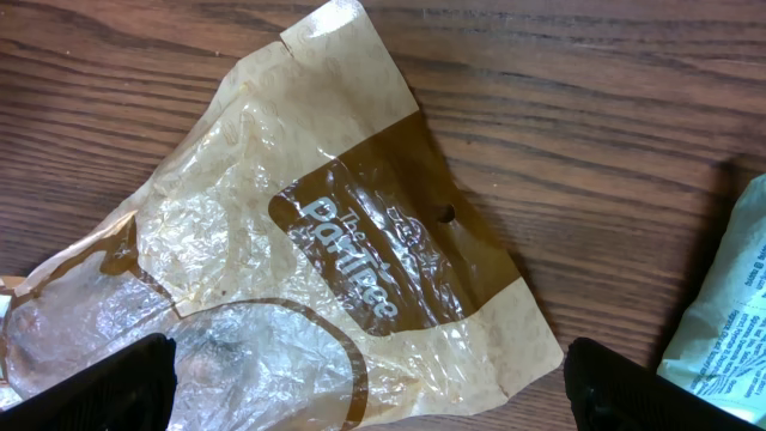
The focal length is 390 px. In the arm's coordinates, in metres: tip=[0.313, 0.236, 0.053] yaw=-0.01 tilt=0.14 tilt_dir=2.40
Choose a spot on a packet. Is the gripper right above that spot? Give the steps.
Packet: at (299, 250)
Going straight down, the gripper lands at: (392, 270)
Offset right in the picture ≈ -0.033 m
Offset up in the picture ≈ 0.007 m
Picture right, in the arm's axes = (cos(yaw), sin(yaw)) = (cos(-0.01), sin(-0.01)) = (1.000, -0.010)
Picture up, in the arm's axes = (-sin(yaw), cos(yaw)) = (0.010, 1.000)
Move = offset right × picture right + offset up × picture up = -0.033 × (1.000, -0.010) + 0.007 × (0.010, 1.000) = (-0.033, 0.007) m
New position = tip + move = (0.313, 0.236) + (-0.033, 0.007) = (0.280, 0.243) m
Distance to move = √((-0.033)² + 0.007²) = 0.034 m
Lined up (within 0.02 m)? 0.034 ≥ 0.02, so no
